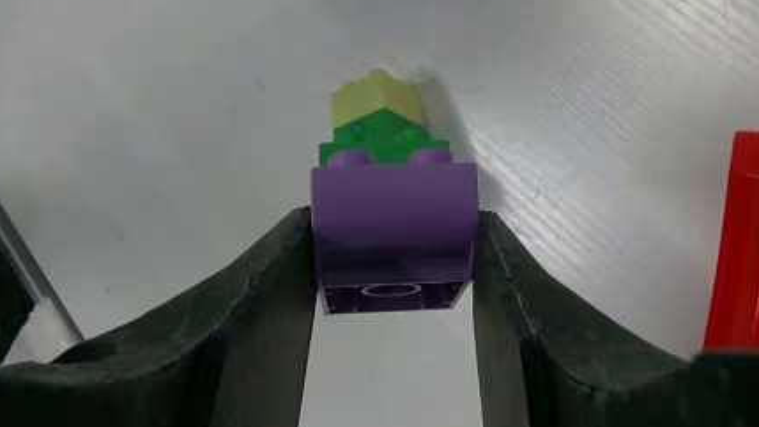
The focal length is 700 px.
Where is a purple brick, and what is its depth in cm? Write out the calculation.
Pixel: (393, 225)
Edges: (314, 232), (476, 229)
Apparent size = sqrt((476 - 314)^2 + (232 - 229)^2) = 162 px
Real size: about 3.1 cm
Depth = focal length * real size / apparent size = 700 * 3.1 / 162 = 13.4 cm
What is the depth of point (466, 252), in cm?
13.8
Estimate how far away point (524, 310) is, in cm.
9.0
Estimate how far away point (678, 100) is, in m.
0.277
